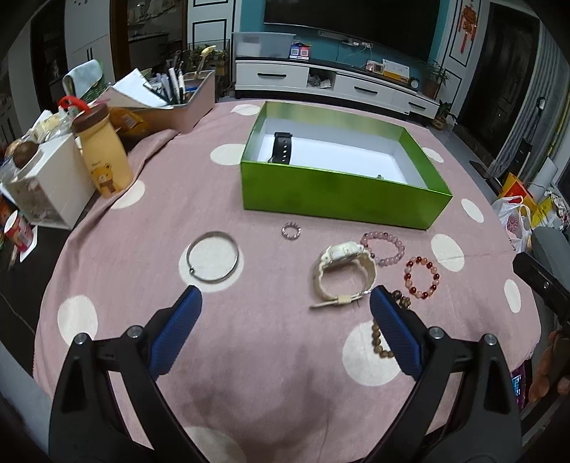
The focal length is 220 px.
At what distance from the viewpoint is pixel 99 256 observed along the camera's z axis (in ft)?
0.66

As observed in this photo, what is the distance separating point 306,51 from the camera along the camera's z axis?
1.42 m

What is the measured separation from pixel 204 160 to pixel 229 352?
0.29m

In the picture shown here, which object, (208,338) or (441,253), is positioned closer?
(208,338)

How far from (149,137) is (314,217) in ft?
1.13

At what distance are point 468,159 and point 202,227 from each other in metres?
2.55

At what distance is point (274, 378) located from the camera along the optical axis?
0.517 feet

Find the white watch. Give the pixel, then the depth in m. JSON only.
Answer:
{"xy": [344, 272], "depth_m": 0.232}

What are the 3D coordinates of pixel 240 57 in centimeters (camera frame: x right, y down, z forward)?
(-35.8, -135.7, 136.3)

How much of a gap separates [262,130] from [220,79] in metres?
1.68

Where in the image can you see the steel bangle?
(213,256)

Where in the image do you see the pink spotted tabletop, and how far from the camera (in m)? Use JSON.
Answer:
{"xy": [267, 332], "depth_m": 0.185}

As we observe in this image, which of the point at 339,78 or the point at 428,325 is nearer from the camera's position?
the point at 428,325

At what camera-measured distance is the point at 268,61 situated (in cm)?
138.9

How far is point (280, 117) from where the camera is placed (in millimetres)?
371

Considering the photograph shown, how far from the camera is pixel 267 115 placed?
1.208 ft

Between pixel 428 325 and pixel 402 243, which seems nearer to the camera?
pixel 428 325

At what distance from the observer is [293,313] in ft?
0.65

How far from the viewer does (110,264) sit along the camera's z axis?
201 millimetres

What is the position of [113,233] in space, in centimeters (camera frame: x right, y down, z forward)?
(-23.0, 1.1, 22.7)
